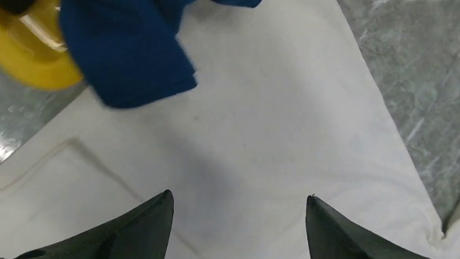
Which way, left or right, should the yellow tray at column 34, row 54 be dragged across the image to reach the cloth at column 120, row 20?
right
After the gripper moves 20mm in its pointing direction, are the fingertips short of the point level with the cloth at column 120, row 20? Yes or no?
yes
